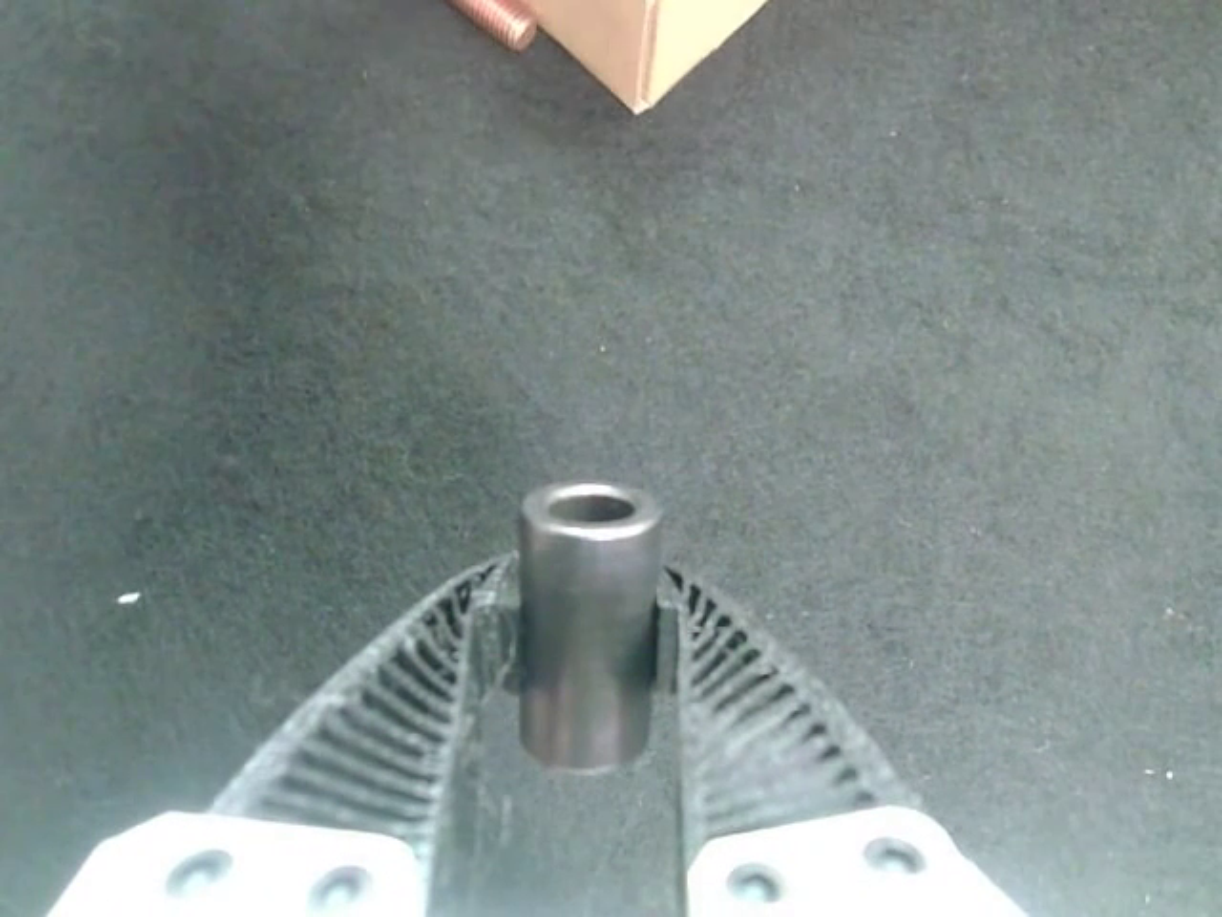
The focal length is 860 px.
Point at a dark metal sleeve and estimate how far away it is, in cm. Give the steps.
Location: (587, 621)
Endpoints: (589, 484), (589, 768)
Span in pixels = 768 − 484 = 284 px
True span ≈ 4.0 cm
Distance = focal length × true span ÷ span in pixels = 860 × 4.0 ÷ 284 = 12.1 cm
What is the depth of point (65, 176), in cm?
21.2
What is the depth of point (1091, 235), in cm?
21.4
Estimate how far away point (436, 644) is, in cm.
10.7
